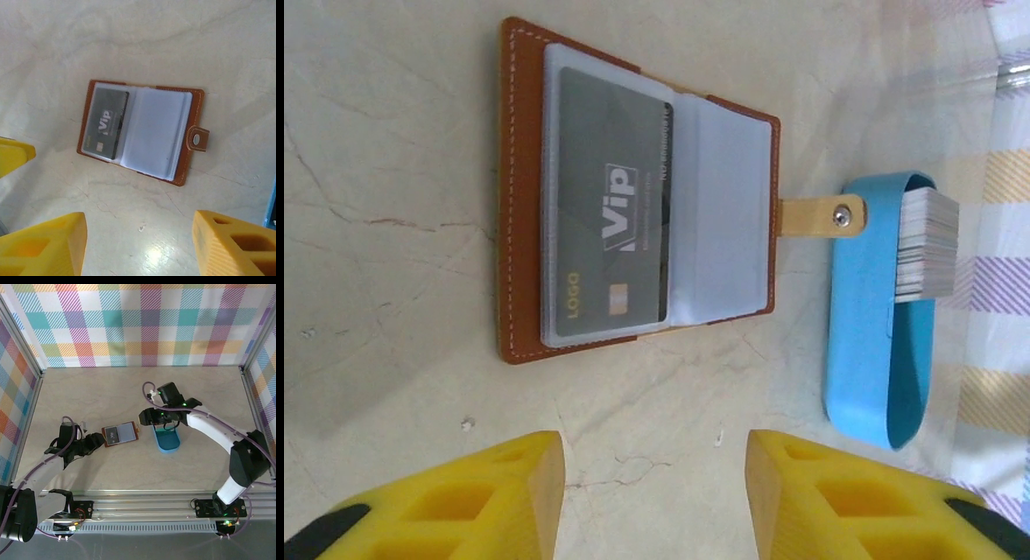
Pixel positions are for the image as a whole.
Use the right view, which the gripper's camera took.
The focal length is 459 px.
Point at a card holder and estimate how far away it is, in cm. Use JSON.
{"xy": [718, 210], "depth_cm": 20.5}
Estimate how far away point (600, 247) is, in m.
0.158
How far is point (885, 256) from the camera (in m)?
0.280
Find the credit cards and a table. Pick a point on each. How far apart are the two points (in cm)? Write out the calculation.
Credit cards: pixel (925, 245), depth ≈ 27.3 cm
Table: pixel (389, 152), depth ≈ 12.0 cm
Difference in the image plane ≈ 23.5 cm
Depth difference = 27.3 - 12.0 = 15.3 cm
Total distance = sqrt(difference in the image plane^2 + depth difference^2) = sqrt(23.5^2 + 15.3^2) = 28.0 cm
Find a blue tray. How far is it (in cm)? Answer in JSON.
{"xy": [861, 327], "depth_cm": 29.2}
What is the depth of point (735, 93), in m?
0.225
